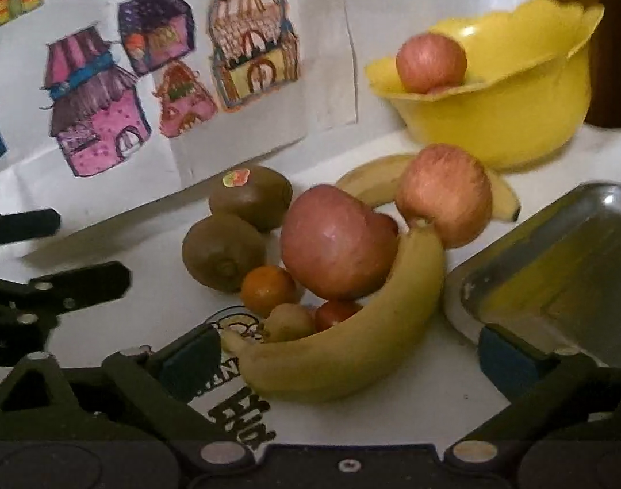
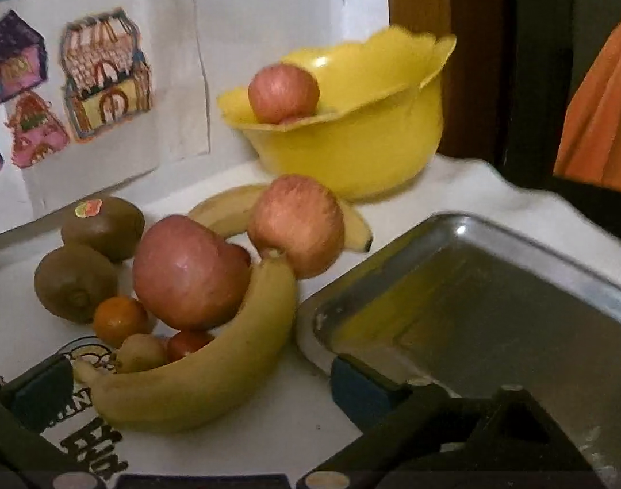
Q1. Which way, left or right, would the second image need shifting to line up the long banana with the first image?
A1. Right.

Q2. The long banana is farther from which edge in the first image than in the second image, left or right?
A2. Left.

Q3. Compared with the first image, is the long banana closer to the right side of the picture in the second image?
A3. No.

